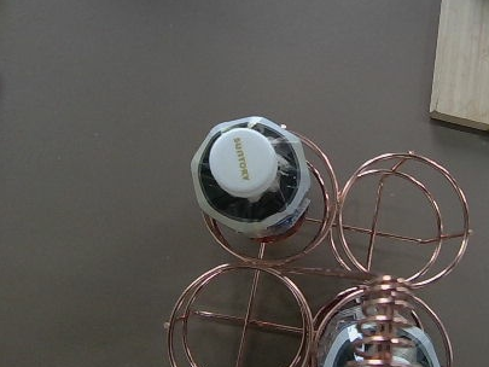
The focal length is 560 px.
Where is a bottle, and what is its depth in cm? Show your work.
Position in the image: (248, 165)
Endpoints: (195, 190), (306, 168)
Apparent span = √((306 − 195)² + (190 − 168)²) = 113 px
True span ≈ 6.6 cm
Distance = focal length × true span ÷ apparent span = 560 × 6.6 ÷ 113 = 32.7 cm
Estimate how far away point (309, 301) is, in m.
0.468
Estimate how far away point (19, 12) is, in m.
0.488
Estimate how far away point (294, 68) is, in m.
0.524
